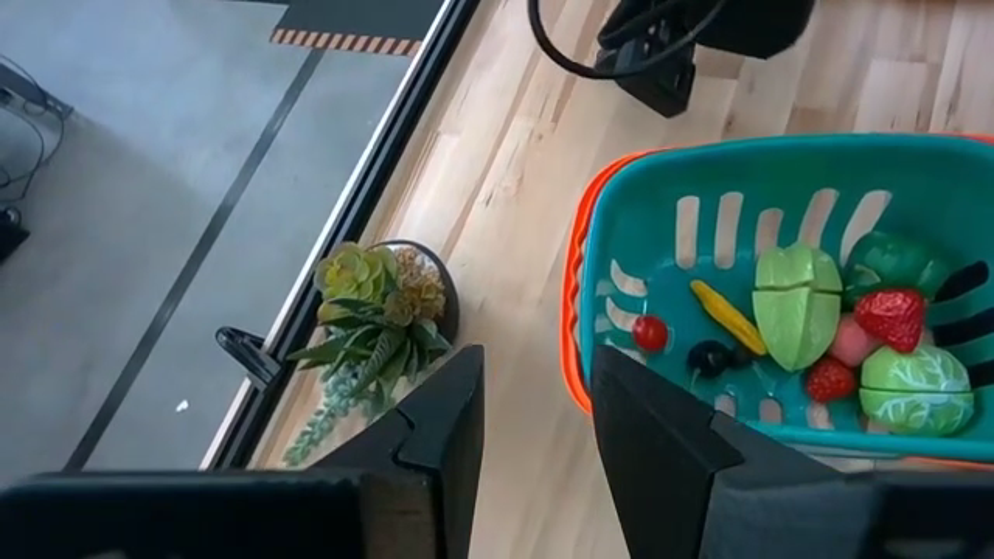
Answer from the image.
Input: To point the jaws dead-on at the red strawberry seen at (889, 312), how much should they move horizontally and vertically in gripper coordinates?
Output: right by 0.199 m and down by 0.051 m
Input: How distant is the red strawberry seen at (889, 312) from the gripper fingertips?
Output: about 0.255 m
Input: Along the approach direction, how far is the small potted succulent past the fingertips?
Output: about 0.184 m
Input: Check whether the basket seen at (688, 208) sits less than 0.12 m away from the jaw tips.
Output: no
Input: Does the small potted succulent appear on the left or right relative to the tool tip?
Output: left
